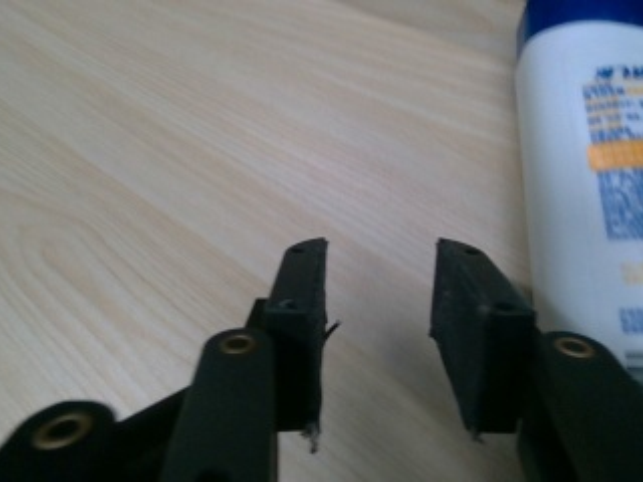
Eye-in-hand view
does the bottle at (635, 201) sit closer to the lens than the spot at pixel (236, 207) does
yes
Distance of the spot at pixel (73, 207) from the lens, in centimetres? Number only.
17.2
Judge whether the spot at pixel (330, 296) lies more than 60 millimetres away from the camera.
yes
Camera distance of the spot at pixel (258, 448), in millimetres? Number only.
50
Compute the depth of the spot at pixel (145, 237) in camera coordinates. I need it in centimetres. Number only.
16.0
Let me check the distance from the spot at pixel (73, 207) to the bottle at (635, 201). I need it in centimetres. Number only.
18.4
